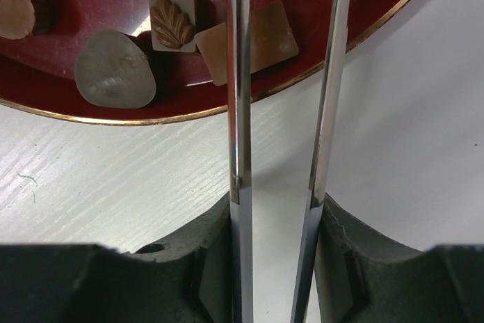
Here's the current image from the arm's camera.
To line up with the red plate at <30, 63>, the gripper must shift left.
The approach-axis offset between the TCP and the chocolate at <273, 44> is 0.026 m.
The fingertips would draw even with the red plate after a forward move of 0.033 m.
